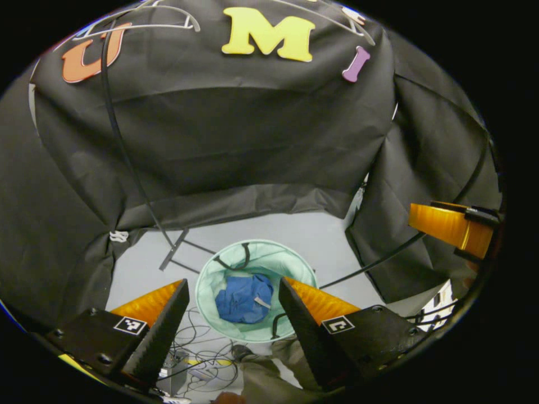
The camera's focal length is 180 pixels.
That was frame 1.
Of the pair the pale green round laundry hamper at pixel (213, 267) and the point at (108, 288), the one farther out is the point at (108, 288).
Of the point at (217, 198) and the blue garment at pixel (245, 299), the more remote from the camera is the point at (217, 198).
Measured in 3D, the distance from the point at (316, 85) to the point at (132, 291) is 144 cm.
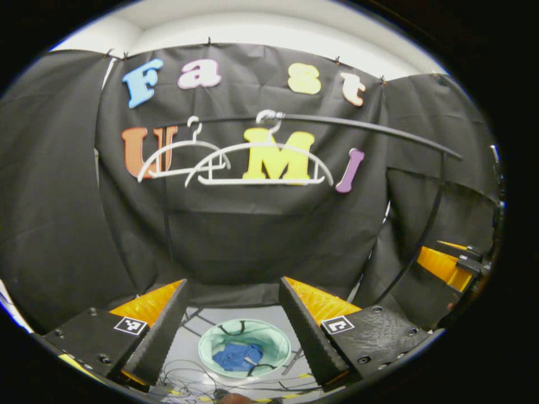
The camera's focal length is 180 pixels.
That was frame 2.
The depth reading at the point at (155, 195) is 78 cm.
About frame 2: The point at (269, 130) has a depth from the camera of 77 cm.
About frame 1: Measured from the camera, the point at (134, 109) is 42 cm away.
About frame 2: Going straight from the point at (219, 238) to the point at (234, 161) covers 49 cm.
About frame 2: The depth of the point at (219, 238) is 96 cm.
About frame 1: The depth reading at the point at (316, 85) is 57 cm.
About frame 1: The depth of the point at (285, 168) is 101 cm.
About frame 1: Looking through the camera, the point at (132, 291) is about 64 cm away.
